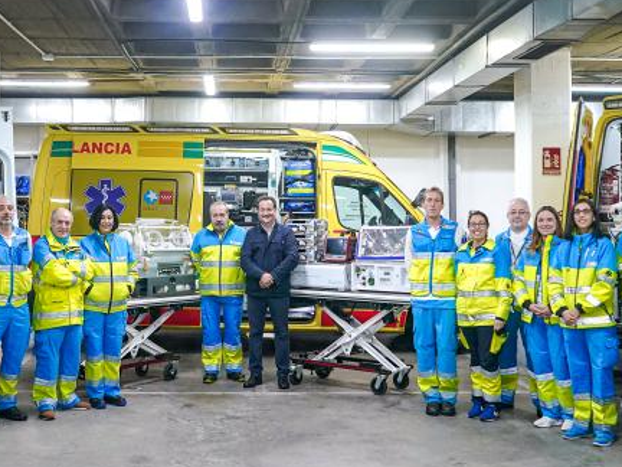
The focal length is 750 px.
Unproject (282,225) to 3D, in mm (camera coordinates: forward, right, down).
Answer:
(6616, -255, -72)

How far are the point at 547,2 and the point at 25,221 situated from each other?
801cm

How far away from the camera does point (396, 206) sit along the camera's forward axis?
9.08m

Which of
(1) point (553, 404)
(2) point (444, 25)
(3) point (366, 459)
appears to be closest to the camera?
(3) point (366, 459)

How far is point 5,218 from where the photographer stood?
5.23 meters

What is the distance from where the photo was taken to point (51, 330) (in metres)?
5.45

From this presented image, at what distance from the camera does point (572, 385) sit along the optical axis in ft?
17.4

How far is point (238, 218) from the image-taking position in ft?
28.9

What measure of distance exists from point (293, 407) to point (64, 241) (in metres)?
2.21

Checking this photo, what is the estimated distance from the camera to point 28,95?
14.2 m

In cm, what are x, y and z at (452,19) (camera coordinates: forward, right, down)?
(954, 178, -271)

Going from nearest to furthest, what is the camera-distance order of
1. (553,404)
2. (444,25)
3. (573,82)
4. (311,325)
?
(553,404), (311,325), (444,25), (573,82)

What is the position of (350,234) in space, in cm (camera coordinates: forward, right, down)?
(740, 38, 0)

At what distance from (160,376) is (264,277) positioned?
5.11 ft

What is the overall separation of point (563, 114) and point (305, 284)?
5.44m

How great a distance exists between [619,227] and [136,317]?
443 cm

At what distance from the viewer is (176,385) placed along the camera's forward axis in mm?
6692

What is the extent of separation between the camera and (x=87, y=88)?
13.8 meters

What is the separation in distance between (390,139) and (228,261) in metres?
9.91

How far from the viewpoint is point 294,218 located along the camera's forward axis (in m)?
8.82

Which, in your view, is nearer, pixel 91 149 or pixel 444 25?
pixel 91 149

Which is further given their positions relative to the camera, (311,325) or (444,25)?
(444,25)
